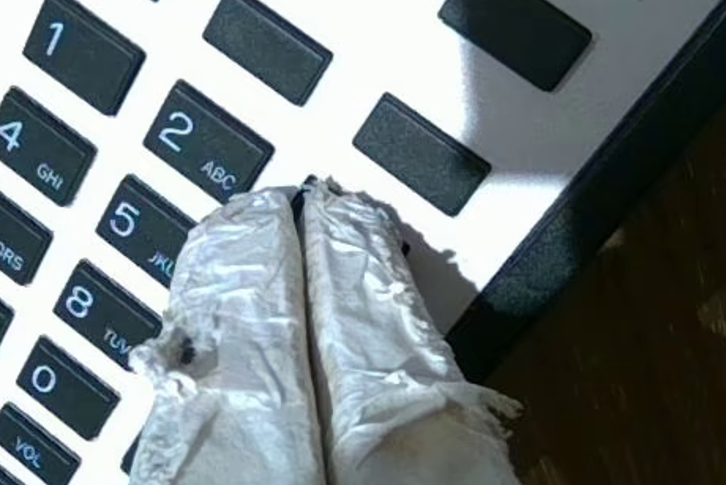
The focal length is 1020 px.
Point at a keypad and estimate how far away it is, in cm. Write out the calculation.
Location: (199, 138)
Endpoints: (161, 112), (255, 180)
Apparent size = √((255 − 161)² + (180 − 112)²) = 116 px
True size ≈ 1.4 cm
Distance from the camera = focal length × true size ÷ apparent size = 1020 × 1.4 ÷ 116 = 12.3 cm
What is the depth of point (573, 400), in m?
0.15
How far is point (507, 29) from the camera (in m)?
0.10
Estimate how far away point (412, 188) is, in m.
0.11
